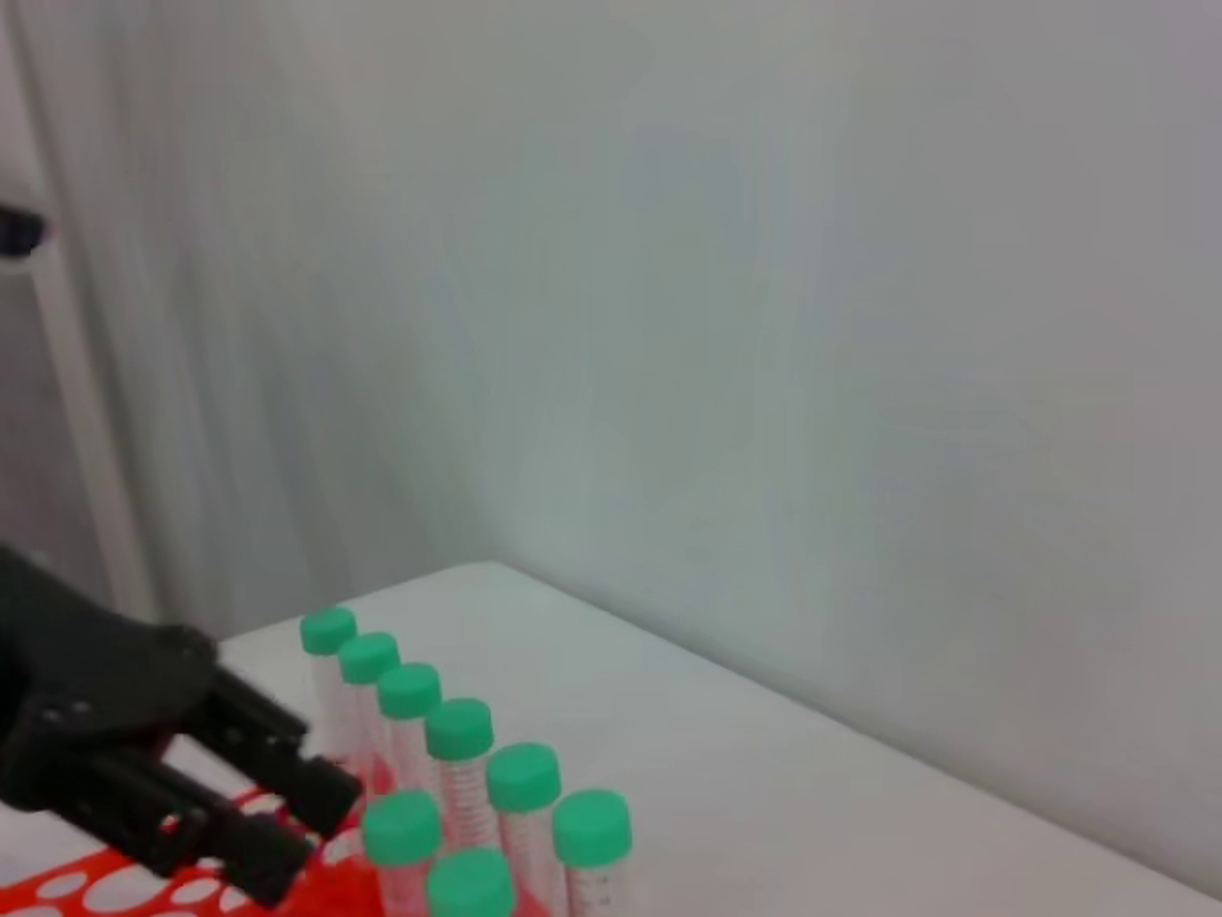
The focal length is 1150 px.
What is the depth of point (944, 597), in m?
0.470
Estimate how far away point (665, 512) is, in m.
0.603
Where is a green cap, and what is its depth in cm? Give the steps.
Position in the image: (592, 826)
Opposite edges: (587, 792), (596, 866)
Apparent size = sqrt((596 - 587)^2 + (866 - 792)^2) = 75 px
True size ≈ 1.9 cm
Distance = focal length * true size / apparent size = 1150 * 1.9 / 75 = 29.1 cm
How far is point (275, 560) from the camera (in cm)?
109.1
